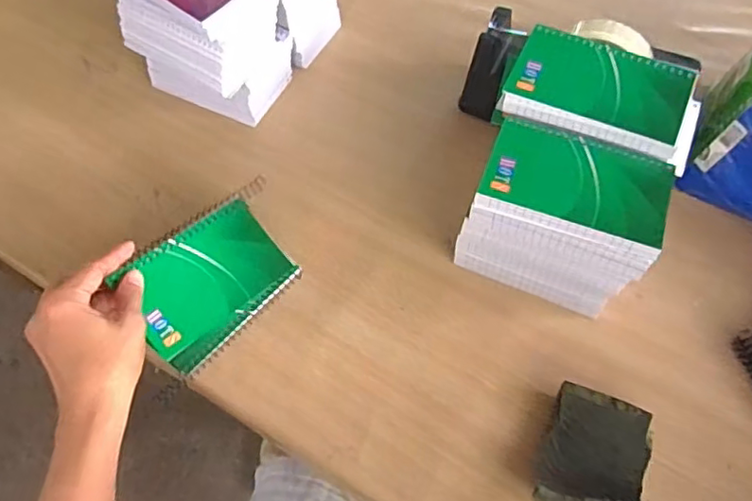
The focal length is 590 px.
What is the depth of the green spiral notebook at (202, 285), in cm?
49.6
